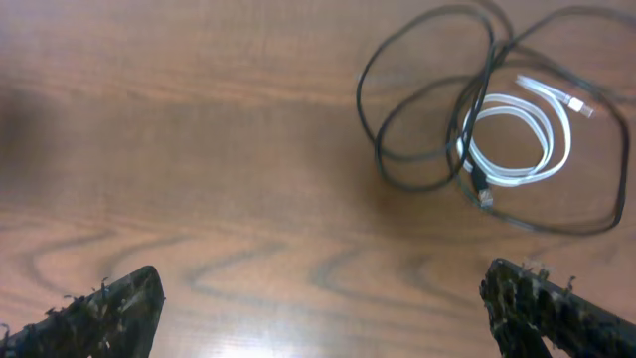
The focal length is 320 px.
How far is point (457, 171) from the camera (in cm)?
36.6
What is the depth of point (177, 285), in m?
0.341
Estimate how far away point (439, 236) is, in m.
0.345
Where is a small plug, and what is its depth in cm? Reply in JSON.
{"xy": [478, 175], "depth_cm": 36.2}
